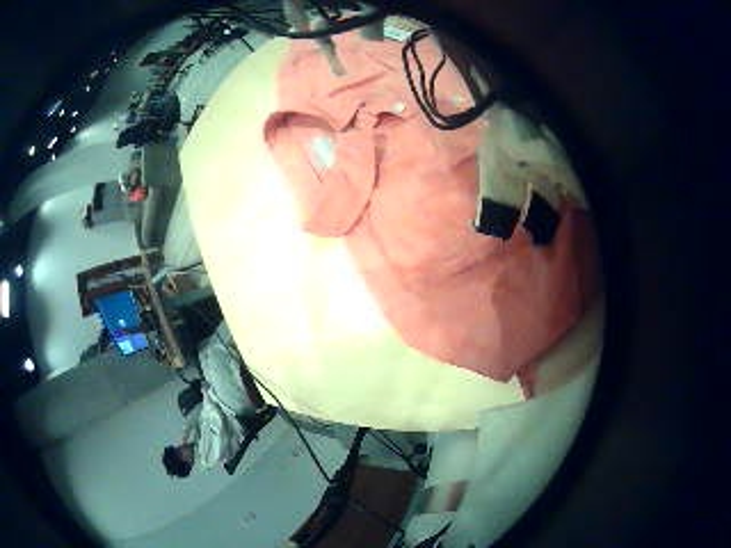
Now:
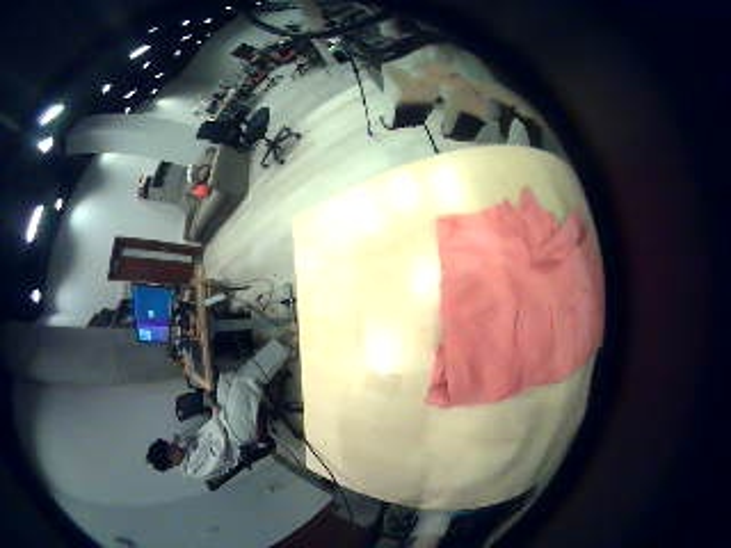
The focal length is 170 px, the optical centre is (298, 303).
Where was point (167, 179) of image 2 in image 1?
[105, 199]
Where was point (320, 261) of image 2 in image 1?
[195, 166]
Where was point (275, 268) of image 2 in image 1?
hidden
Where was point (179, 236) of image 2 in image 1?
[134, 248]
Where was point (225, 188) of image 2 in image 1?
[158, 182]
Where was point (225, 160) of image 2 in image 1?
[150, 157]
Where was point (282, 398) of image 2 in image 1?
hidden
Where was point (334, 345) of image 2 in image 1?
[218, 228]
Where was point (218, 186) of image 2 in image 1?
[151, 183]
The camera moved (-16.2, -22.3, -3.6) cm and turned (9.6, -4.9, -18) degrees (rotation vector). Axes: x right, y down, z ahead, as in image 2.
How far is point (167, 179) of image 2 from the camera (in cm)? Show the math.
Match in image 1: (105, 199)
Lens distortion: too large to triangulate
Depth ≈ 265.0 cm
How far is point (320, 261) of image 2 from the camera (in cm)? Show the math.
Match in image 1: (195, 166)
Lens distortion: too large to triangulate
Depth ≈ 39.4 cm
